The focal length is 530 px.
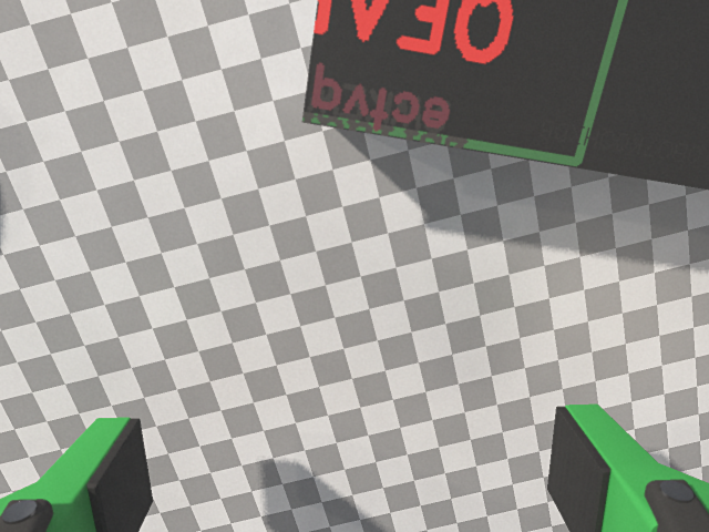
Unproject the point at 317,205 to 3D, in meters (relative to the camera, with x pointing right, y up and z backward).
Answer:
(-0.009, 0.014, -0.122)

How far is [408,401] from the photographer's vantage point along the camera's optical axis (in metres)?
0.138

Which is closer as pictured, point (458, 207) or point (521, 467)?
point (458, 207)

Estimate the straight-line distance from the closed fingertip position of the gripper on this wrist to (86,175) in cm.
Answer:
8.5

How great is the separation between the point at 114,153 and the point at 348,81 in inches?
2.26

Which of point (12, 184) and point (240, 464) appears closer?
point (12, 184)

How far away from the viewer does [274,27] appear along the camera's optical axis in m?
0.110

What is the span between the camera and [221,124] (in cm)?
11.6

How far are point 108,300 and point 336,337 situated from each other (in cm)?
5.6

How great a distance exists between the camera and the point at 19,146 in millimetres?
116

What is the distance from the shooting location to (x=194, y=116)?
11.5 centimetres

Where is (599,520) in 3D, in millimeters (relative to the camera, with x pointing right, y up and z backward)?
(45, -46, -95)

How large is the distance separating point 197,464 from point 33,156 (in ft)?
0.284

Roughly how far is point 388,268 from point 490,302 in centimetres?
2.7

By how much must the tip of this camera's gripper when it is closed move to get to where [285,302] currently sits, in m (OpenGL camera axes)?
(-0.016, 0.032, -0.014)

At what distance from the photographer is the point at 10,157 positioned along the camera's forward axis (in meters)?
0.116

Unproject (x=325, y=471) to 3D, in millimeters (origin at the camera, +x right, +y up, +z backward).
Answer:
(-8, -56, -144)

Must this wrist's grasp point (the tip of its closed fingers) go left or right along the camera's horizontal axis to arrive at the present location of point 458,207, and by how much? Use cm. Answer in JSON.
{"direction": "right", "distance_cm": 2.5}

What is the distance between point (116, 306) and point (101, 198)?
2.6cm

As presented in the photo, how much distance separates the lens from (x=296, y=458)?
142mm

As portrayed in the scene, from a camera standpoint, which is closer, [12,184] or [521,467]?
[12,184]

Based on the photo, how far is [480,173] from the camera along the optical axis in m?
0.121

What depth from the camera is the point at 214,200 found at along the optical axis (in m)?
0.121
